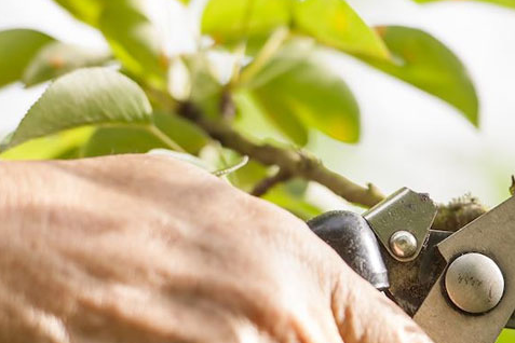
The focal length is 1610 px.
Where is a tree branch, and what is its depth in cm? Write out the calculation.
Pixel: (275, 155)
Endpoints: (154, 95), (381, 200)
Apparent size = √((381 - 154)² + (200 - 95)²) = 250 px
Real size ≈ 7.2 cm
Distance = focal length × real size / apparent size = 1610 × 7.2 / 250 = 46.4 cm
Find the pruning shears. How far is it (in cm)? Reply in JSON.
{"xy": [512, 261], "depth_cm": 40.3}
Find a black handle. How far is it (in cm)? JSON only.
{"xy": [364, 265], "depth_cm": 38.4}
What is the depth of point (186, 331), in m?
0.339
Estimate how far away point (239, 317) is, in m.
0.342
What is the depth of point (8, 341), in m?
0.331
